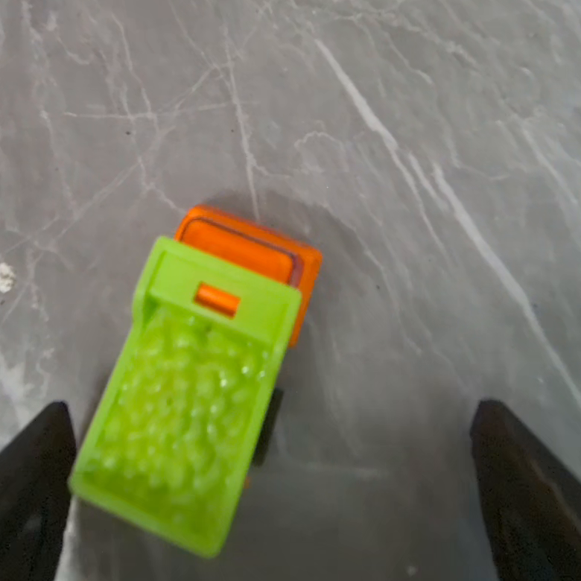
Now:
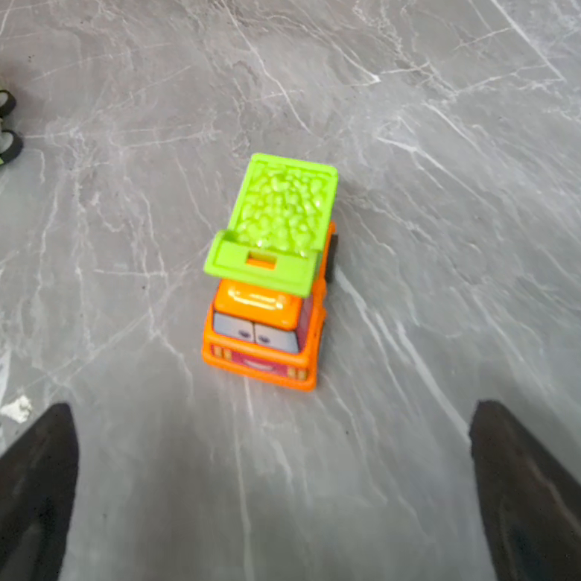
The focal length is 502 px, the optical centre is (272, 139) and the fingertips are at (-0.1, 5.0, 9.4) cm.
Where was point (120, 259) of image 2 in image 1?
[94, 99]
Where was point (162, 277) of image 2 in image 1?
[150, 119]
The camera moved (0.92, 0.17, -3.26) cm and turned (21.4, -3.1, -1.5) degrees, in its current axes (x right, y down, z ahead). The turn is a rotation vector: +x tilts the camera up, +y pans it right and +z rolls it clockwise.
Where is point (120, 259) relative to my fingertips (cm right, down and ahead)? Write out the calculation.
Match in image 1: (94, 99)
Lens distortion: small, but non-square pixels can throw off triangulation
Estimated depth ≈ 15.5 cm
Right of the camera ≈ -4.7 cm
Down from the camera ≈ 3.5 cm
From the fingertips = (right, down, depth) − fingertips = (-4.7, 3.5, 15.5) − (-0.1, 5.0, 9.4) = (-4.6, -1.5, 6.1) cm
Would closing now pinch that exact spot? no
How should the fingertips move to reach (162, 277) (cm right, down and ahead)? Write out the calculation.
Match in image 1: (150, 119)
Lens distortion: small, but non-square pixels can throw off triangulation
Estimated depth ≈ 15.0 cm
Right of the camera ≈ -3.3 cm
Down from the camera ≈ 3.9 cm
From the fingertips = (right, down, depth) − fingertips = (-3.3, 3.9, 15.0) − (-0.1, 5.0, 9.4) = (-3.2, -1.1, 5.6) cm
Would closing now pinch that exact spot? no
